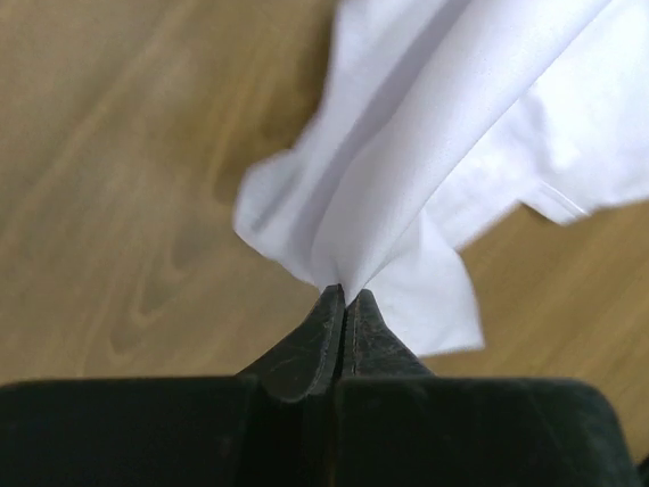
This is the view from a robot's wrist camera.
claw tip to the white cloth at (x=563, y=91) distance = 13.9 centimetres
